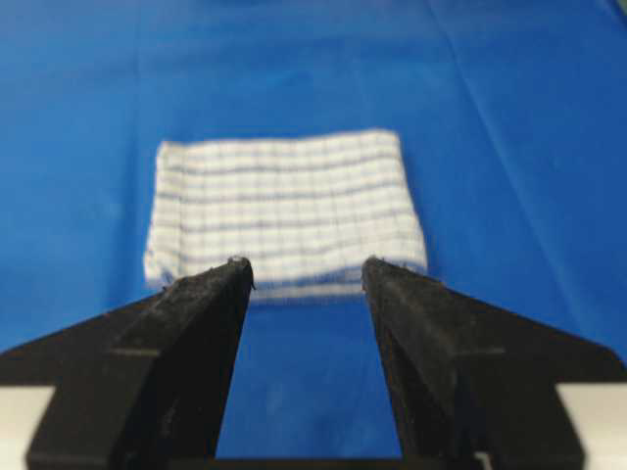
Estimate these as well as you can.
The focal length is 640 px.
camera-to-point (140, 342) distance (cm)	9.1
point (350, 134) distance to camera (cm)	49.5
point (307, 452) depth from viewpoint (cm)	33.4
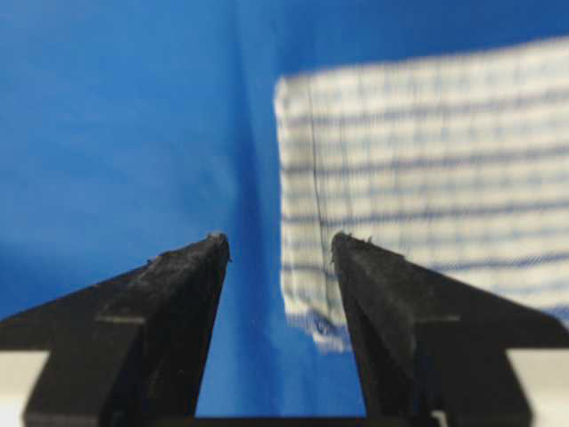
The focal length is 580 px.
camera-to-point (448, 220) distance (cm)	28.9
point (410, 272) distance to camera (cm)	11.2
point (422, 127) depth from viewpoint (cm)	30.8
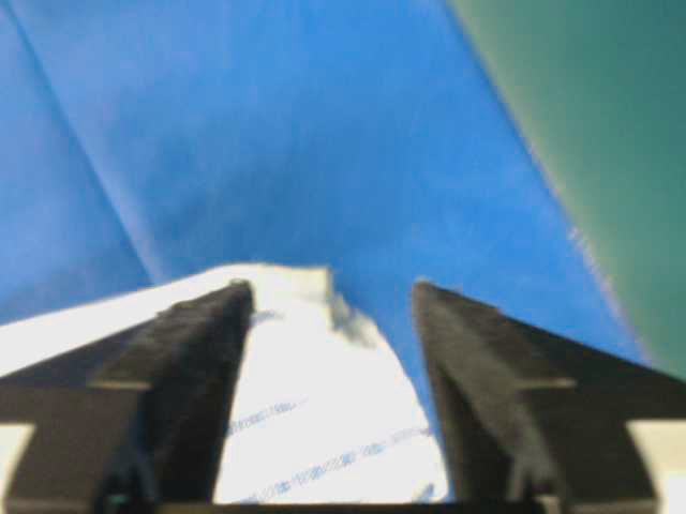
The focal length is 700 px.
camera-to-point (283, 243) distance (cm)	28.8
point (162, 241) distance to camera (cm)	28.4
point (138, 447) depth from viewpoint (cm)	8.6
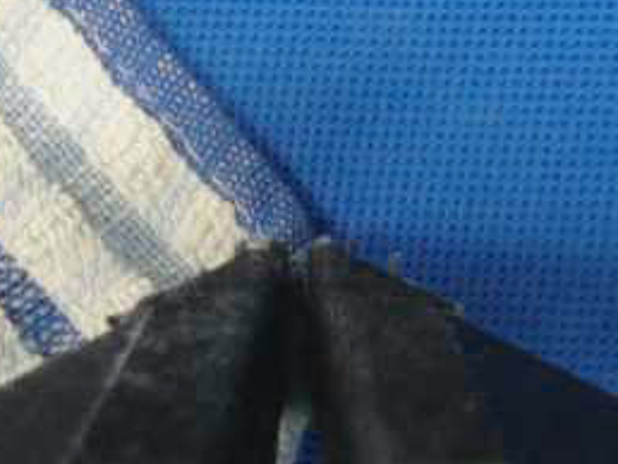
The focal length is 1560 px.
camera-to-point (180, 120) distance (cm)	17.0
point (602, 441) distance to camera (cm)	9.4
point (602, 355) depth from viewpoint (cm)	16.5
